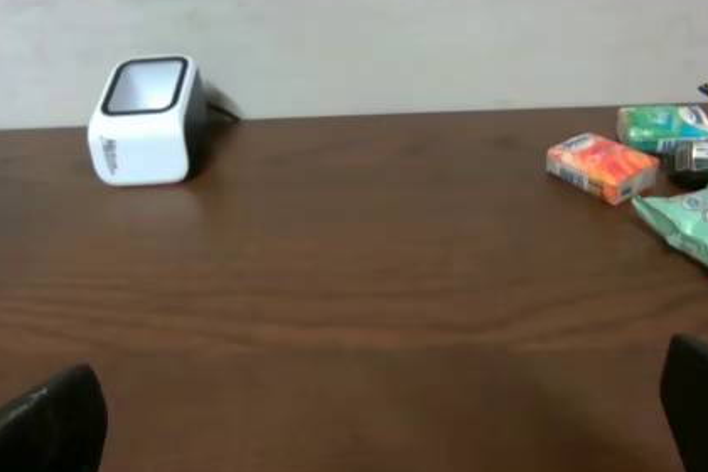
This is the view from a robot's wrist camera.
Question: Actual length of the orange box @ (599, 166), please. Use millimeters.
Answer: 81 millimeters end to end.

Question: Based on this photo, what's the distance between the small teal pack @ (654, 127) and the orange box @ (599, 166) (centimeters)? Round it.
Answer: My estimate is 9 centimeters.

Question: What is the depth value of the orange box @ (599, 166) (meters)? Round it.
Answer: The depth is 0.43 meters.

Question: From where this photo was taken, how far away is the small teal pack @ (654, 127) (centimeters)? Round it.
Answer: Depth: 47 centimeters.

